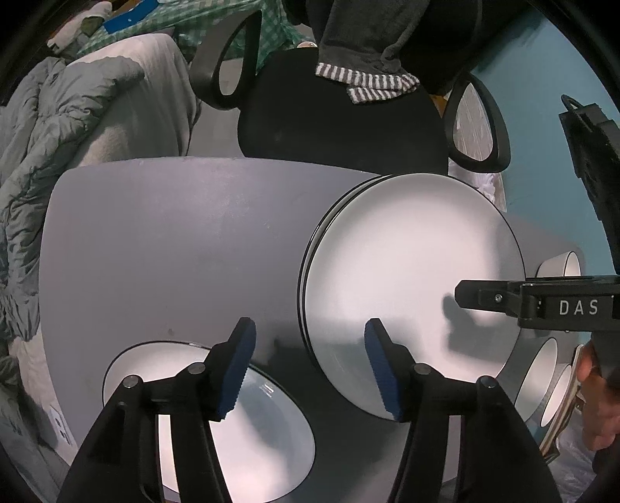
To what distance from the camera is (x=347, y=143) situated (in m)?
0.422

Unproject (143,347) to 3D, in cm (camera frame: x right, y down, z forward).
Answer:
(-10.9, 5.6, 12.1)

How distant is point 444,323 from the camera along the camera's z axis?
0.532 ft

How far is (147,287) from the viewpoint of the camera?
0.153 metres

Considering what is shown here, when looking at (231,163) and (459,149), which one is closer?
(231,163)

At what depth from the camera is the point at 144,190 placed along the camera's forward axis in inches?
6.08

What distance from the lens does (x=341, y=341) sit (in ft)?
0.480

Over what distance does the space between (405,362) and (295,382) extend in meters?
0.115

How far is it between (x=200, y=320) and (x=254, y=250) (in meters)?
0.066

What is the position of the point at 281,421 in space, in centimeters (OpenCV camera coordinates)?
(-2.0, 11.4, 14.2)

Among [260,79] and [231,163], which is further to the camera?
[260,79]

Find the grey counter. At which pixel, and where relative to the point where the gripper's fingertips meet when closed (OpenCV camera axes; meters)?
[163,232], offset (-0.111, -0.057, 0.026)

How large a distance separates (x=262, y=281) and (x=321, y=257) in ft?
0.168

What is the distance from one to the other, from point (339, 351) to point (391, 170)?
15.90 inches

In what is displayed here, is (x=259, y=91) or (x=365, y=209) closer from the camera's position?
(x=365, y=209)

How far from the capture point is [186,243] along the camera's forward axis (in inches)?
6.27

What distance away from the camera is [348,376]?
138mm

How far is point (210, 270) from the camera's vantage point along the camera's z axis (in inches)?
6.36
